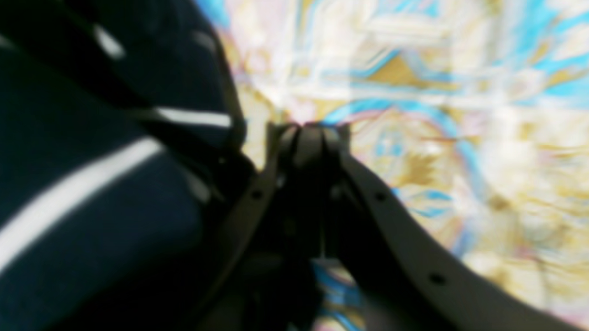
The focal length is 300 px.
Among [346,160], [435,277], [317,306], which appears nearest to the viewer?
[435,277]

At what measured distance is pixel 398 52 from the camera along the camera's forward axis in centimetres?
12.0

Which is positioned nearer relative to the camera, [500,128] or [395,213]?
[395,213]

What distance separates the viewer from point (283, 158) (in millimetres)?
101

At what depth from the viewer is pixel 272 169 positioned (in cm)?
9.6

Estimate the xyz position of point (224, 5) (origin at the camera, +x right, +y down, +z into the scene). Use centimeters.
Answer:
(-2.6, -6.1, 11.8)

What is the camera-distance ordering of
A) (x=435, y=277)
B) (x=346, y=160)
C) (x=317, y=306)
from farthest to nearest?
1. (x=317, y=306)
2. (x=346, y=160)
3. (x=435, y=277)

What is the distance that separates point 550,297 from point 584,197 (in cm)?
5.0

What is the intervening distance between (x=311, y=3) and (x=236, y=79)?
0.042 m

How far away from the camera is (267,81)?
0.122 m

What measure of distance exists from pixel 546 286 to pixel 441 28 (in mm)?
128

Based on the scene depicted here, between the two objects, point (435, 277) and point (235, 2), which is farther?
point (235, 2)

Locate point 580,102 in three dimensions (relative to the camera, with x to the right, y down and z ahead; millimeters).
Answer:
(124, -27, 122)

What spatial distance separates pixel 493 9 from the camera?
0.117 m

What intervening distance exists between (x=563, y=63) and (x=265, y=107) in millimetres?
127

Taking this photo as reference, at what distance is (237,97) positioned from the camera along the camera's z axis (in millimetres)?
120

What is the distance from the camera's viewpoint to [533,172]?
12.6cm

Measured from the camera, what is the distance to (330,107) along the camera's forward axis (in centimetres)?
12.3

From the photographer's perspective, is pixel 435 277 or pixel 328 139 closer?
pixel 435 277

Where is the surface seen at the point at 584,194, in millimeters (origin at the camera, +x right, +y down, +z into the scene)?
(132, 13, 127)

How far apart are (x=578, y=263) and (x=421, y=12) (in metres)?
0.137

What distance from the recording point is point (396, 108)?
0.403ft

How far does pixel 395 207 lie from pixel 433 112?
6.6cm
